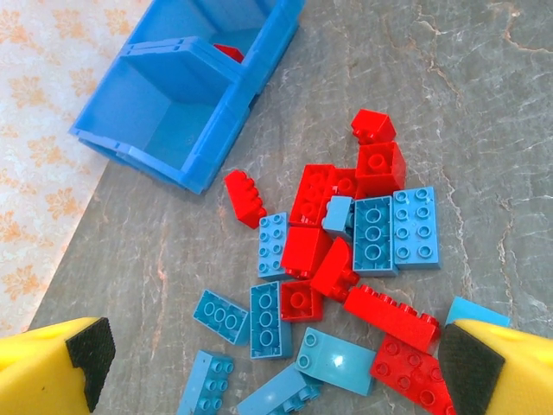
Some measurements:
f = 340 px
Where is the studded light blue brick at pixel (271, 333) left-right relative to the gripper fingers, and how far, in millimeters? Just the number. Use signs: + is right. -4
How far is the studded light blue brick at pixel (271, 333) in front of your fingers, counting only the direction they point, in millimeters? Just the number. 147
